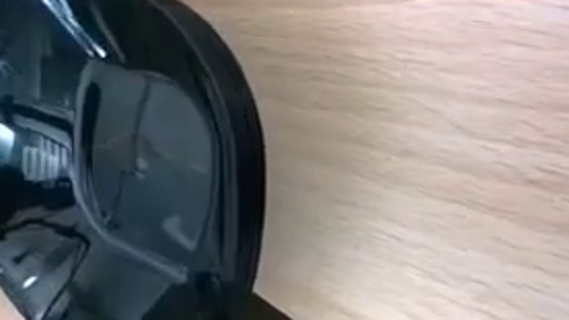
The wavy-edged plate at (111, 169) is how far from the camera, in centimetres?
13.5 centimetres

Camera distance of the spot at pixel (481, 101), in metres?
0.130 metres

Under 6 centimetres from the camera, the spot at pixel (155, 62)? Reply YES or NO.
NO

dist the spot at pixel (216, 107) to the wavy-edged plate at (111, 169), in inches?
1.1 inches

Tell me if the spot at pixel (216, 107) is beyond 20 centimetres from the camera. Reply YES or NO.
NO

